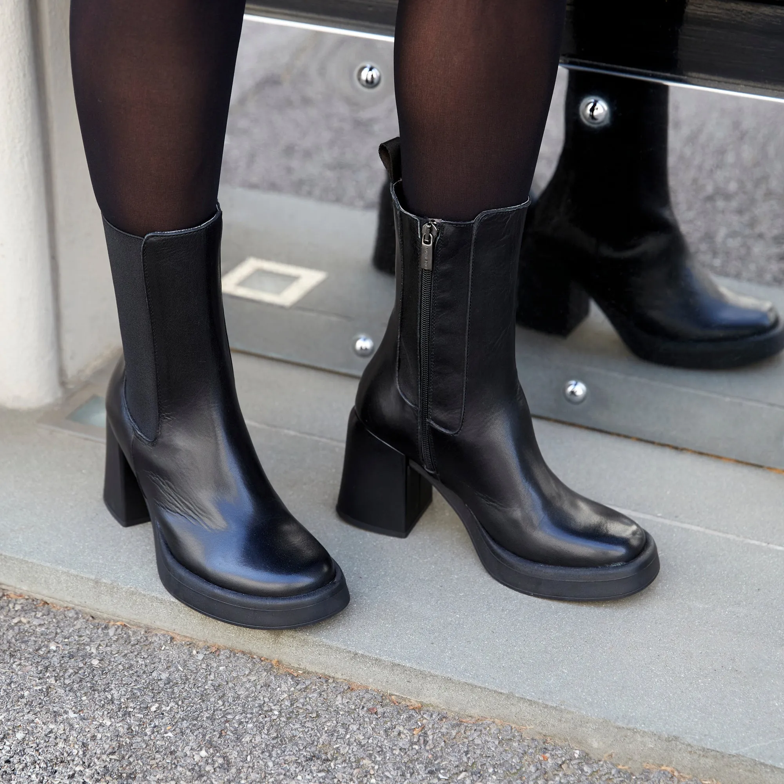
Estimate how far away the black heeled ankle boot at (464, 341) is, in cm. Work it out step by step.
Edges: (381, 146), (645, 586)
Physical size ≈ 35.8 cm
Apparent size = √((645 − 381)² + (586 − 146)²) = 513 px
Focal length ≈ 2390 px
Depth = focal length × physical size / apparent size = 2390 × 35.8 / 513 = 166.8 cm
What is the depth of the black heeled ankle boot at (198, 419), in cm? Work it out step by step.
Edges: (114, 227), (251, 628)
Physical size ≈ 29.0 cm
Apparent size = √((251 − 114)² + (628 − 227)²) = 424 px
Depth = focal length × physical size / apparent size = 2390 × 29.0 / 424 = 163.5 cm
